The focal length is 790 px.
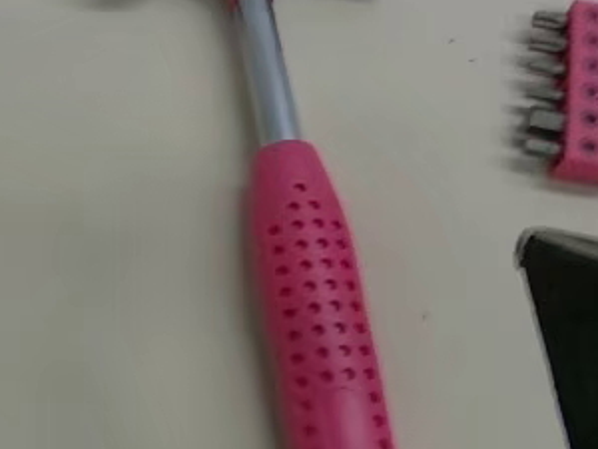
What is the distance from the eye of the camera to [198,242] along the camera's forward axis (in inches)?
6.86

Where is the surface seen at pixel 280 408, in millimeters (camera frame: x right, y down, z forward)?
(-4, 36, 153)

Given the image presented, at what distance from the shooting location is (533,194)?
0.187 metres

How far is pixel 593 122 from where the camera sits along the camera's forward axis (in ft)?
0.634

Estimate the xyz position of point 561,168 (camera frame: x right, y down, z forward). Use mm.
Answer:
(59, -12, 188)

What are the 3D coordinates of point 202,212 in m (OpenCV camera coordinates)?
(-0.022, -0.003, 0.178)

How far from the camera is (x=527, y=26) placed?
0.706 feet

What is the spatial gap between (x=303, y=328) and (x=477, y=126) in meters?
0.073

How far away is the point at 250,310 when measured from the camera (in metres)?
0.166

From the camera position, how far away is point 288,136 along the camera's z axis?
183 mm

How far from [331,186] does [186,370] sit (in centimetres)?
5.2

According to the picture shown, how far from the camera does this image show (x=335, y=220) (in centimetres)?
16.9

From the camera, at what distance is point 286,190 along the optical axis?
17.2 centimetres

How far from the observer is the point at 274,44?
7.75 inches

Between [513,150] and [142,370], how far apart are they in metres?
0.101
